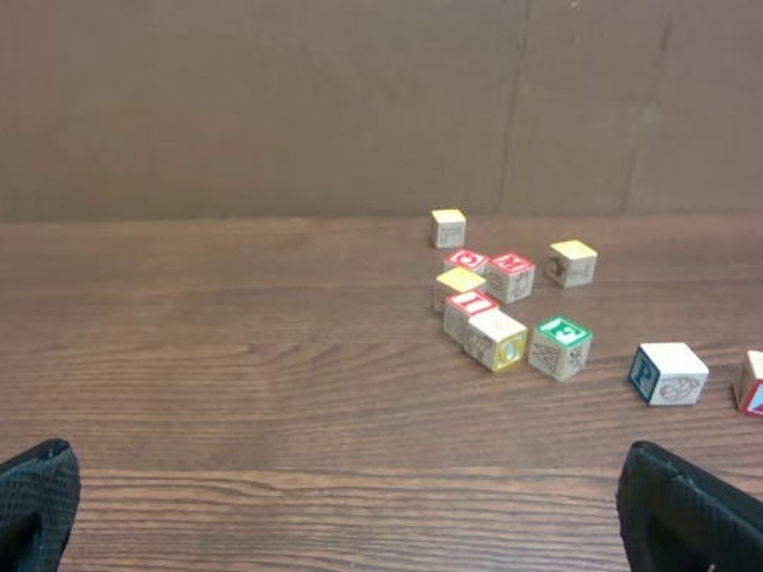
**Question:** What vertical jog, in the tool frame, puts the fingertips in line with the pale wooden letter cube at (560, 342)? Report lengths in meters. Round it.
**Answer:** down: 0.11 m

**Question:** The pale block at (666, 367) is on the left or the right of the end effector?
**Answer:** right

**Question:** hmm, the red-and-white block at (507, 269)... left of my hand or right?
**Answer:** right

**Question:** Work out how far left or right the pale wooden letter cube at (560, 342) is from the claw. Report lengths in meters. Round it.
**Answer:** right: 0.15 m

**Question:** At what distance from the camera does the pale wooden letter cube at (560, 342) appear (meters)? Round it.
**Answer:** 0.35 m

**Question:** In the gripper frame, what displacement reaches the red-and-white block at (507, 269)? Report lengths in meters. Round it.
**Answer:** right: 0.14 m, down: 0.11 m, forward: 0.33 m

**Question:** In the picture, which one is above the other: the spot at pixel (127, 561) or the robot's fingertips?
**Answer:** the robot's fingertips

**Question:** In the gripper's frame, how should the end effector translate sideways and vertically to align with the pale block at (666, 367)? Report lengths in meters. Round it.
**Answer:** right: 0.20 m, down: 0.11 m

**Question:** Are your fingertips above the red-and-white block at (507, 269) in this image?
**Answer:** no

